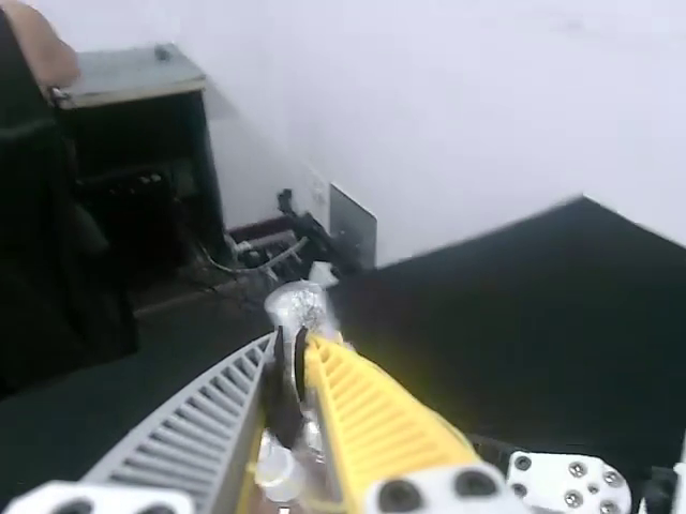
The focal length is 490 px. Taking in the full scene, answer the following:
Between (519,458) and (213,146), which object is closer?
(519,458)

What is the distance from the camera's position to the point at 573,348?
51.2 cm

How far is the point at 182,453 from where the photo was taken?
0.084 metres

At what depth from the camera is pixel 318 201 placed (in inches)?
64.85

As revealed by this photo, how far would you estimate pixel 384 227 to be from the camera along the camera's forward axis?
1.333 metres

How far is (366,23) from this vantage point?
1.081m

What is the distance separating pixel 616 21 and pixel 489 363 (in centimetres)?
47.4

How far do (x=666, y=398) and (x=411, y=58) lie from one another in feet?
2.546

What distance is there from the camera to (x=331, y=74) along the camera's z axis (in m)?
1.284

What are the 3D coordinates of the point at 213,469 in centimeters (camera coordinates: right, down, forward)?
(-2.0, 3.7, 8.2)

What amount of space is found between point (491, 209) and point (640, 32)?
0.409 metres

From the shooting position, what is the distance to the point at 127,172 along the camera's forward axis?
1.546m

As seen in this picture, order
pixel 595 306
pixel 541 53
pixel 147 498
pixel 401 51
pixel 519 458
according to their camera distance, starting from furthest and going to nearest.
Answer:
pixel 401 51
pixel 541 53
pixel 595 306
pixel 519 458
pixel 147 498

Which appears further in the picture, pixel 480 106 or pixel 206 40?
pixel 206 40

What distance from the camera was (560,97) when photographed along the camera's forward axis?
74.7 cm

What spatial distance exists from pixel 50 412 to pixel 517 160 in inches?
30.56

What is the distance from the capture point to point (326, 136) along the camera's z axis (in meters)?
1.429

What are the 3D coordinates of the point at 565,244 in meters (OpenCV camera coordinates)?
(0.317, -0.008, 0.661)

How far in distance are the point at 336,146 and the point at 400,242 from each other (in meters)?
0.344

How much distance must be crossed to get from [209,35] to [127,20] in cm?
23.8

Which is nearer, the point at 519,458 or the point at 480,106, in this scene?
the point at 519,458

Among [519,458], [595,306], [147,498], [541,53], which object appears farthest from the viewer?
[541,53]

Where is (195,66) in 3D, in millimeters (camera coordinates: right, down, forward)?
(-422, -574, 1528)
